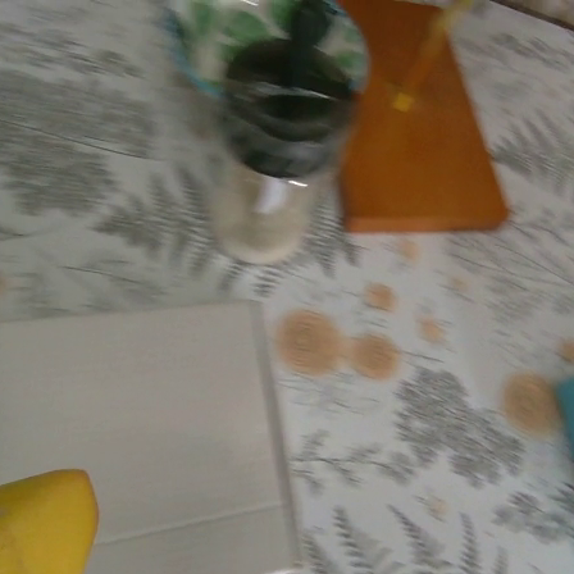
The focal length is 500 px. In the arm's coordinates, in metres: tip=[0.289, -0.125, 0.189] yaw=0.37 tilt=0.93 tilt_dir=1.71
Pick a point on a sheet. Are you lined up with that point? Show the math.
Sheet: pixel (87, 436)
Spot straight below the gripper: (247, 521)
Offset right in the picture ~ -0.071 m
Offset up in the picture ~ 0.034 m
Picture right, in the arm's axes = (cos(yaw), sin(yaw)) = (cos(0.37), sin(0.37)) = (0.932, 0.362)
Picture up, in the arm's axes = (-sin(yaw), cos(yaw)) = (-0.362, 0.932)
Move = offset right * picture right + offset up * picture up = -0.071 * (0.932, 0.362) + 0.034 * (-0.362, 0.932) = (-0.078, 0.006) m
Goal = tip + move = (0.289, -0.125) + (-0.078, 0.006) = (0.211, -0.119) m
Distance to move = sqrt((-0.078)**2 + 0.006**2) = 0.078 m
Lined up (within 0.02 m)? 0.078 >= 0.02, so no
